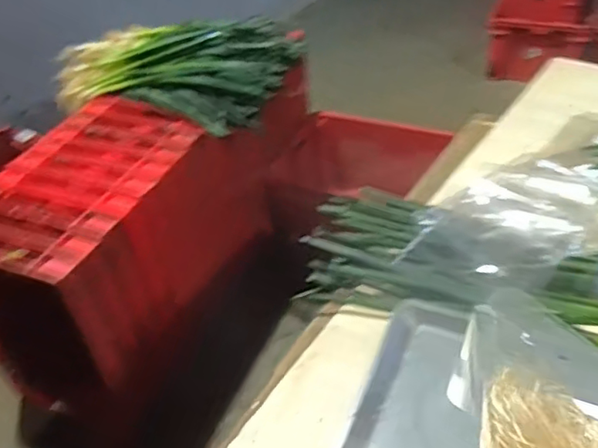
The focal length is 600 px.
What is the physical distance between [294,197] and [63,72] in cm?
75.7

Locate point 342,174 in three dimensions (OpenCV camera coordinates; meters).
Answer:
(0.148, -0.169, 2.050)

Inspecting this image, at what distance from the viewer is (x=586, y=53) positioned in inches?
102.76

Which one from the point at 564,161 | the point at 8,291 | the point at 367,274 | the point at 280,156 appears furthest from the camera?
the point at 280,156

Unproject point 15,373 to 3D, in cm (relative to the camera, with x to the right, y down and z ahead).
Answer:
(-80.2, 42.4, 169.2)

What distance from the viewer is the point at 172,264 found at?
1521 millimetres

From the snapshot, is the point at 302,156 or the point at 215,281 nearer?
the point at 215,281

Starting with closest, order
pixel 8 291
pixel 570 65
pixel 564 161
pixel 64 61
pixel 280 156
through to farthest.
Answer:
1. pixel 564 161
2. pixel 570 65
3. pixel 8 291
4. pixel 64 61
5. pixel 280 156

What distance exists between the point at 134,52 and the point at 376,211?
1163 mm

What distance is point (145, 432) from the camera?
1.573m

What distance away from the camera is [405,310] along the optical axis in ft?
2.366

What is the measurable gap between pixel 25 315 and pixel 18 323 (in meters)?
0.037

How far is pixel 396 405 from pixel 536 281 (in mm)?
267

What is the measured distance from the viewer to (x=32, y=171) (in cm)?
145.7

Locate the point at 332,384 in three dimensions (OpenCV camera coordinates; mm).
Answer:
(45, 213, 793)

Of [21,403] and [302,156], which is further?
[302,156]

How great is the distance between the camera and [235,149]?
1.596 meters

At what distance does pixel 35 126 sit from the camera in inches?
93.03

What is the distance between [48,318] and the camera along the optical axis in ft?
5.229

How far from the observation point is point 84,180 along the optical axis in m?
1.477

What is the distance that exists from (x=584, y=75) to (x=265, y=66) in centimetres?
75.5

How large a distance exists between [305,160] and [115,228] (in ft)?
2.839
